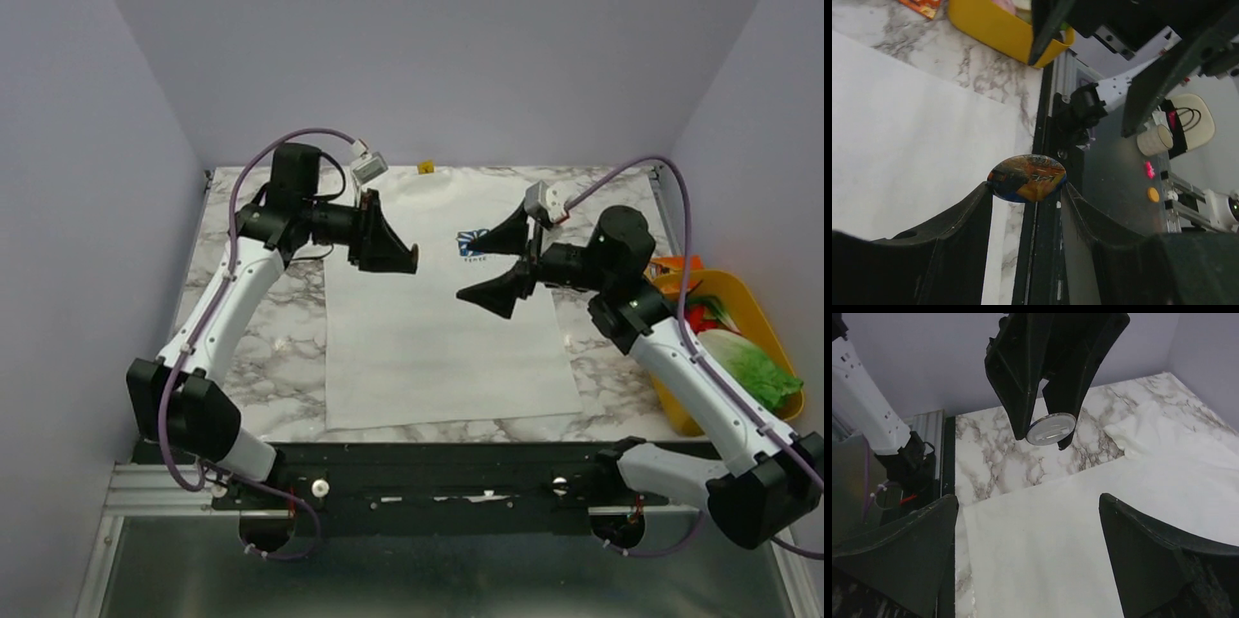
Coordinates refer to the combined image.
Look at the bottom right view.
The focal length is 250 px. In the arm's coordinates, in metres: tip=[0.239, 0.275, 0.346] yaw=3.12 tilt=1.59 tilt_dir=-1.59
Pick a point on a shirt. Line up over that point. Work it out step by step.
Shirt: pixel (1042, 554)
Going straight down, the gripper lands at: (1048, 613)
Error right in the image ≈ -0.009 m
Error up in the image ≈ 0.096 m
Image right, in the arm's axes = (cos(yaw), sin(yaw)) = (cos(3.12), sin(3.12)) = (-1.000, 0.022)
Image up, in the arm's axes = (-sin(yaw), cos(yaw)) = (-0.022, -1.000)
Move = error right × image right + error up × image up = -0.009 × (-1.000, 0.022) + 0.096 × (-0.022, -1.000) = (0.007, -0.096) m
Target = tip + move = (0.239, 0.275) + (0.007, -0.096) = (0.246, 0.179) m
Length of the move = √(0.007² + (-0.096)²) = 0.096 m
Lined up before moving (within 0.02 m)? 0.096 ≥ 0.02, so no
